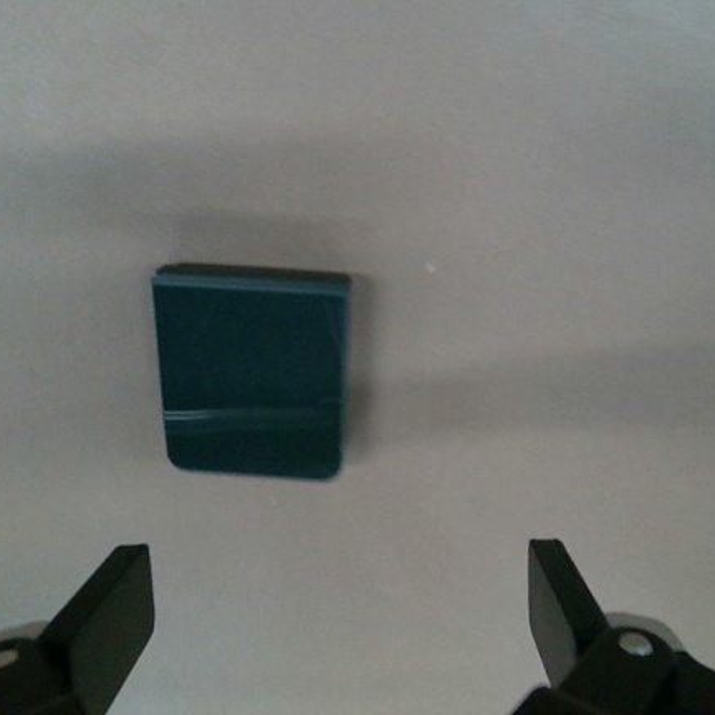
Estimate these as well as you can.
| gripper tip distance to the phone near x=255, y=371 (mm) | 92 |
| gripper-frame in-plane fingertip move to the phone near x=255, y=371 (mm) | left: 36 and up: 32 |
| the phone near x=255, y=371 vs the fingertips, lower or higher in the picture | higher |
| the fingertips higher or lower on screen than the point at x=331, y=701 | higher |
